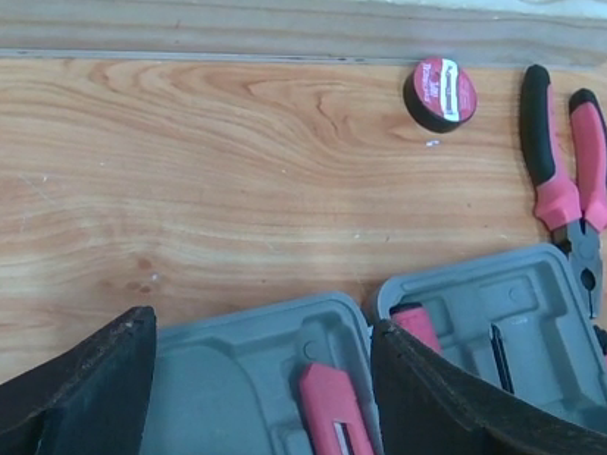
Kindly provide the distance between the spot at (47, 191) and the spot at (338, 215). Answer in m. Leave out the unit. 0.139
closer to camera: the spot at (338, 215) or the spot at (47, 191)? spot at (47, 191)
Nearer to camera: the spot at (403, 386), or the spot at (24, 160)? spot at (403, 386)
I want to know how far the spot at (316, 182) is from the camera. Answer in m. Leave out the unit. 0.295
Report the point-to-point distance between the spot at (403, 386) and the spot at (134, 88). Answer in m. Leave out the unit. 0.213
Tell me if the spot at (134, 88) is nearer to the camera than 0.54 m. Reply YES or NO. YES
